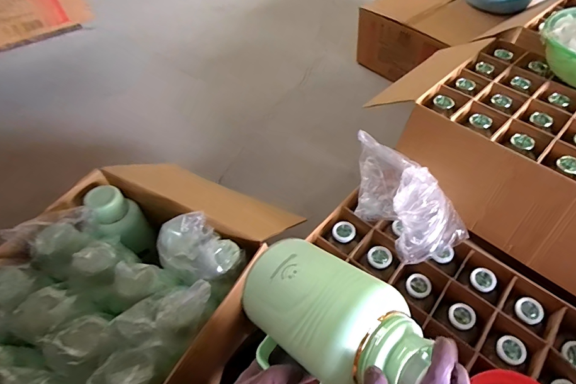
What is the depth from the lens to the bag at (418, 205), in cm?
91.8
